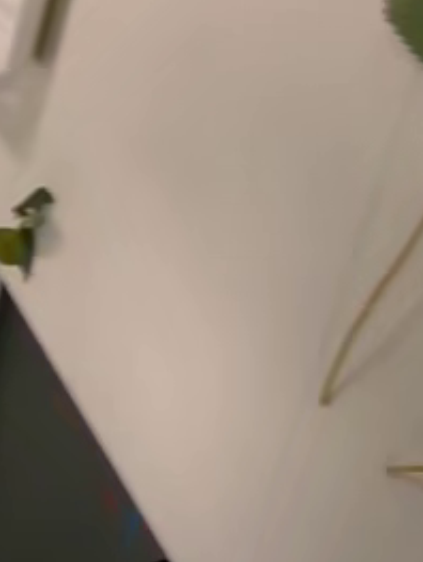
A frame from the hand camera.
The camera is separated from pixel (193, 139) by 581 mm.
Between pixel (221, 407) and pixel (336, 248), the lens is nearest to pixel (336, 248).
The estimated depth of pixel (71, 112) from the camera is 768 mm.
The z-distance from the camera to pixel (82, 484) is 2440 mm.
The z-distance from the camera to pixel (60, 503) is 2549 mm.
From the lens, pixel (317, 355) is about 463 mm away.
